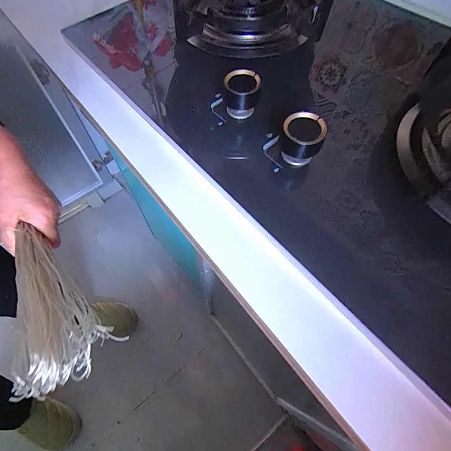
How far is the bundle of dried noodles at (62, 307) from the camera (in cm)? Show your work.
Endpoints: (22, 220), (17, 400)
True size ~ 17.3 cm
Size in pixels = sqrt((22 - 17)**2 + (400 - 220)**2) = 180 px
Focal length ~ 260 px
Depth = focal length * true size / size in pixels = 260 * 17.3 / 180 = 25.0 cm
